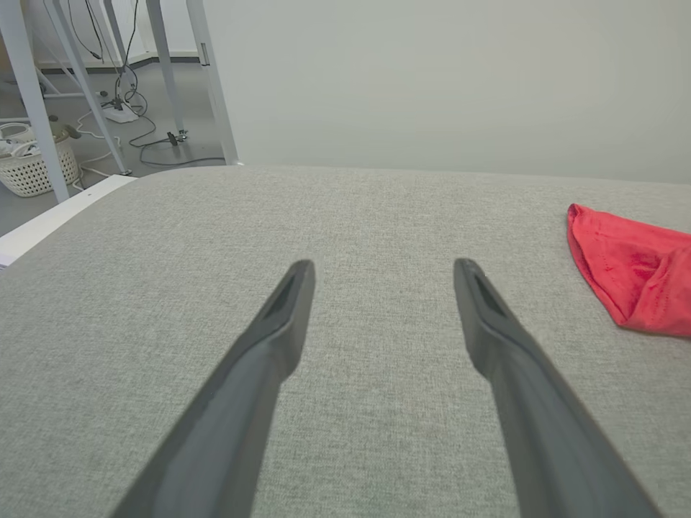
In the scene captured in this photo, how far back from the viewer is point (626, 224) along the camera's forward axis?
270 millimetres

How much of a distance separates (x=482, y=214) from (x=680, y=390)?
0.19m

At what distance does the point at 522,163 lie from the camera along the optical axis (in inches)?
23.20

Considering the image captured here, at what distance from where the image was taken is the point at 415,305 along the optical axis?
0.23m

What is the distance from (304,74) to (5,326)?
0.51 meters

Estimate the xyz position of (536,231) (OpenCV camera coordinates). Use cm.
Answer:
(16.2, -2.4, 28.5)

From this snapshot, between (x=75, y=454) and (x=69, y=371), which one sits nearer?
(x=75, y=454)

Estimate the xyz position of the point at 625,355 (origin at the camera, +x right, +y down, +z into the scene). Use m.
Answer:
(0.162, 0.056, 0.191)

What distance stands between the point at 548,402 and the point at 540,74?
23.50 inches

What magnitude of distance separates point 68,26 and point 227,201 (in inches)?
44.34

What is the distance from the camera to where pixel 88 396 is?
0.651ft

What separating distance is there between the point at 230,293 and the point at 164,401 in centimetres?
7.8

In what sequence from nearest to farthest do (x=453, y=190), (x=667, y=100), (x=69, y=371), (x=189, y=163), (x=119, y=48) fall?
1. (x=69, y=371)
2. (x=453, y=190)
3. (x=667, y=100)
4. (x=189, y=163)
5. (x=119, y=48)

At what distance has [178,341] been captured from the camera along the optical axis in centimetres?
22.1

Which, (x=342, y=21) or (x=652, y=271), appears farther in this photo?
(x=342, y=21)

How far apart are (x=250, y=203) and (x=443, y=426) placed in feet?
0.87

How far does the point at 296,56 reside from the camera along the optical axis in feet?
1.84

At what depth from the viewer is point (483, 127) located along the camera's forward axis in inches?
22.35

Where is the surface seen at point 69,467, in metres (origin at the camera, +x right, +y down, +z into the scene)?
(-0.131, 0.099, 0.171)

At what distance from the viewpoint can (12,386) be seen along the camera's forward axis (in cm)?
20.7

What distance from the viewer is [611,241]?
0.813 ft

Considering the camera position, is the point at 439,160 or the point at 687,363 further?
the point at 439,160

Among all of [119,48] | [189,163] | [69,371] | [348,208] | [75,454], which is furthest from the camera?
[119,48]
